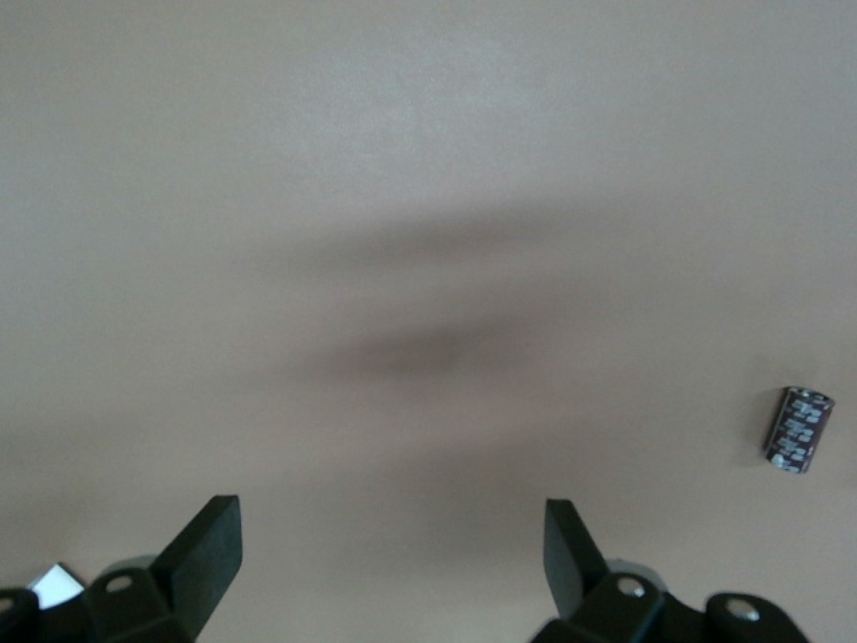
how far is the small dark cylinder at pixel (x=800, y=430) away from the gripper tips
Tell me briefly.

approx 37.2 cm

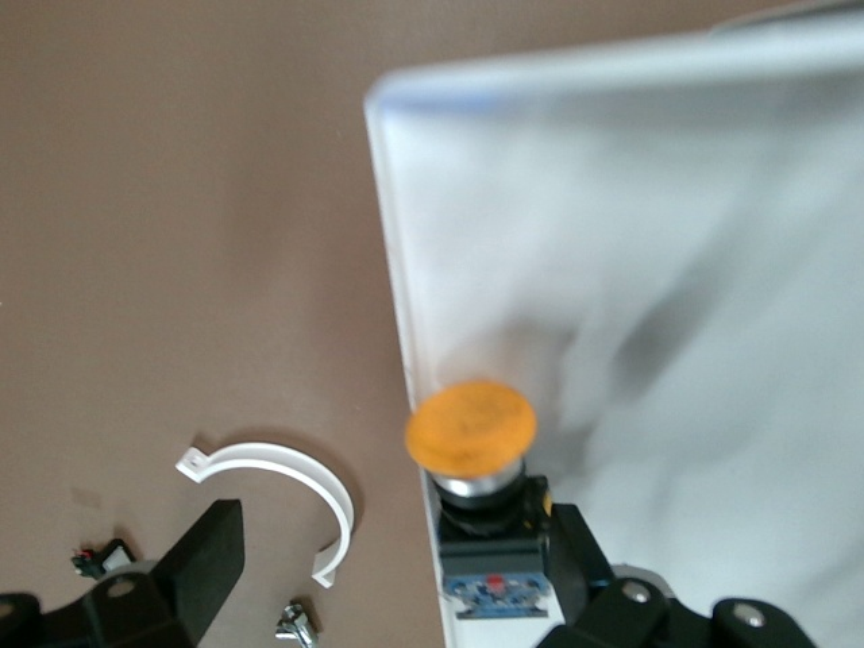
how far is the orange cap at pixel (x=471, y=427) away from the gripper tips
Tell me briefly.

approx 3.8 cm

